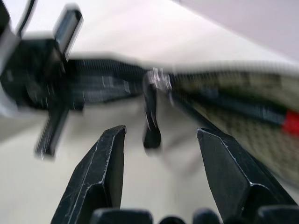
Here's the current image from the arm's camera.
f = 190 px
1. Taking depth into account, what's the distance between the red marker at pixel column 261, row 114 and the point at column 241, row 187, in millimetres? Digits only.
128
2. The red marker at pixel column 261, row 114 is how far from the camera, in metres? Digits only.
0.165
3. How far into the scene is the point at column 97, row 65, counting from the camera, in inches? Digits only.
5.6
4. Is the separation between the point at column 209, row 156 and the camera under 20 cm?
Yes.
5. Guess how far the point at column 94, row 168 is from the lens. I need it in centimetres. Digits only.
6.2
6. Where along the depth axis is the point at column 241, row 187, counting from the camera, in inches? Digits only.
2.4
